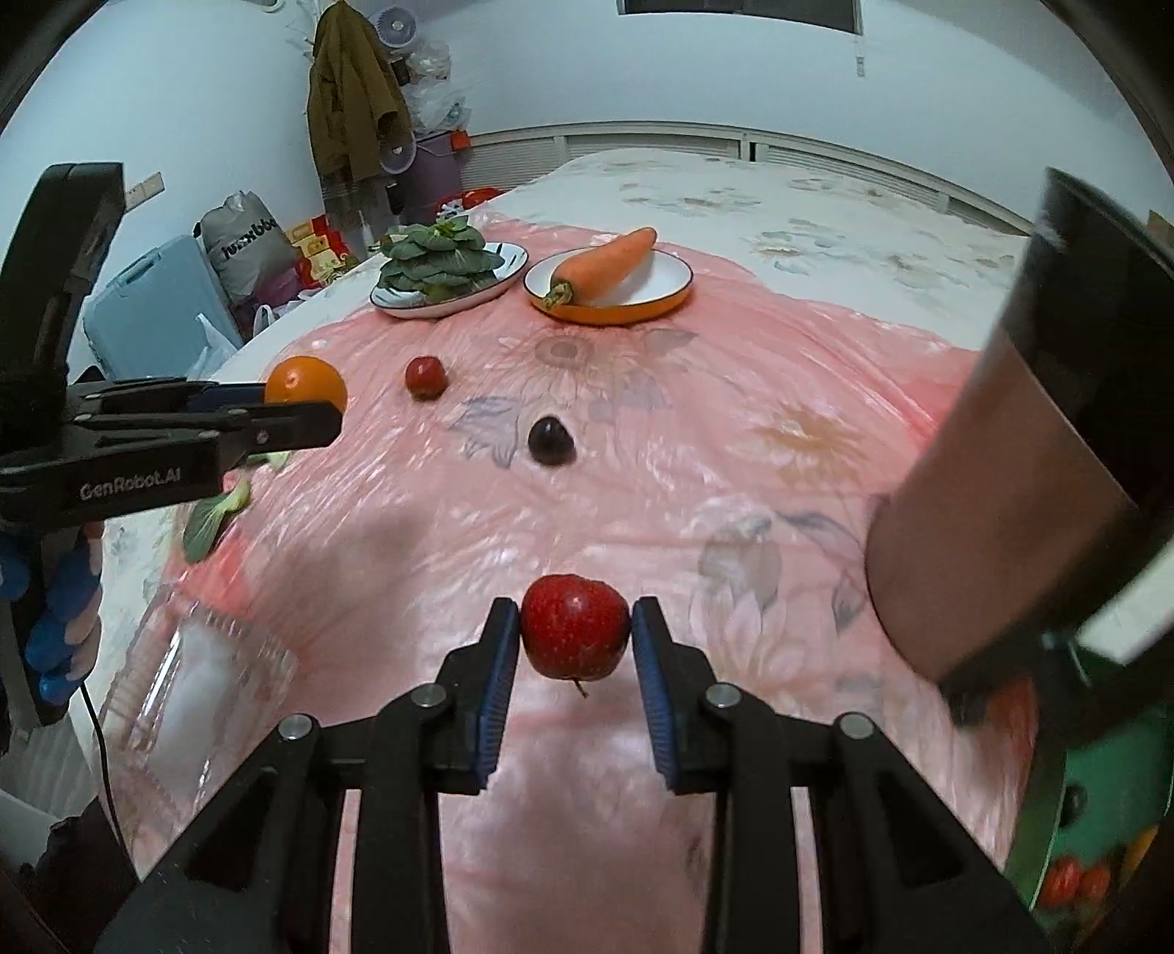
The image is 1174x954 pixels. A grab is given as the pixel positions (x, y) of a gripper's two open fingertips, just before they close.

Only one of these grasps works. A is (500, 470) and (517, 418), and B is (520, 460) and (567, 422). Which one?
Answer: B

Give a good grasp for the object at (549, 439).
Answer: [[531, 413], [572, 479]]

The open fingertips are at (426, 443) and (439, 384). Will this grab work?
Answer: No

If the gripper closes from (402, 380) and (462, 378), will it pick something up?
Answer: Yes

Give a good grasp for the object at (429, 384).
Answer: [[401, 397], [455, 375]]

